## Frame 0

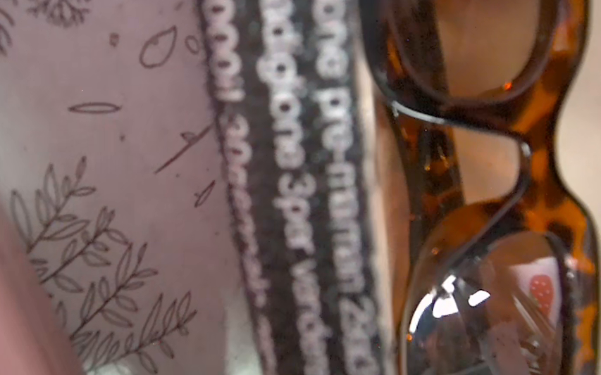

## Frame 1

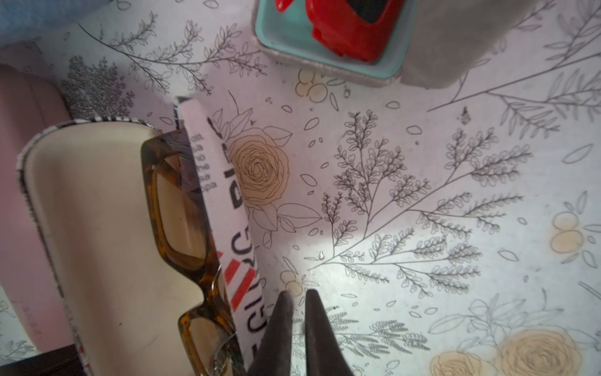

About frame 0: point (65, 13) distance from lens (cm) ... 7.0
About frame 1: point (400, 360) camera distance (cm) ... 13.2
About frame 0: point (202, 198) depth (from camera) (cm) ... 9.3
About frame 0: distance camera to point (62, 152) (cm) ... 7.5
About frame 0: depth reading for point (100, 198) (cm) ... 8.1
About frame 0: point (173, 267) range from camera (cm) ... 9.3
